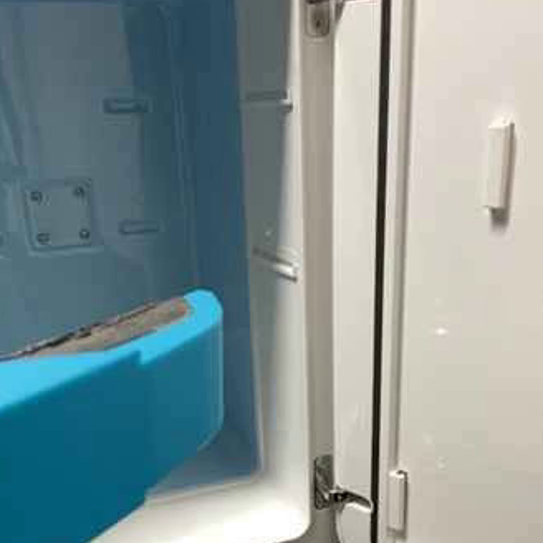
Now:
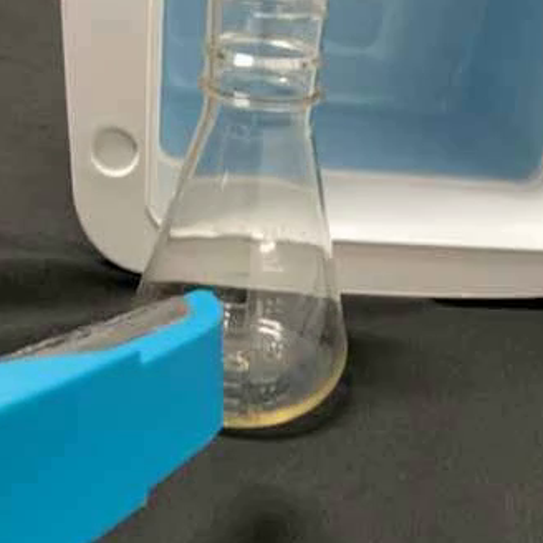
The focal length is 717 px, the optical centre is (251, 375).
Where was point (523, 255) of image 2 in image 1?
out of view
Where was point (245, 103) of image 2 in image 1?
out of view
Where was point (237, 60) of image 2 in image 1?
out of view
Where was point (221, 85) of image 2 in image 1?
out of view
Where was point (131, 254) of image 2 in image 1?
out of view
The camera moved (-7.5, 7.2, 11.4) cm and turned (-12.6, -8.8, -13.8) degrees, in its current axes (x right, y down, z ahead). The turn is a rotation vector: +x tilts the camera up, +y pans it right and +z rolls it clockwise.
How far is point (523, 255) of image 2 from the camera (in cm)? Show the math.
Match in image 1: out of view, so can't triangulate
Estimated depth ≈ 33.5 cm
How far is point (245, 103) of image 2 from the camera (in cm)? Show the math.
Match in image 1: out of view, so can't triangulate
Estimated depth ≈ 22.1 cm
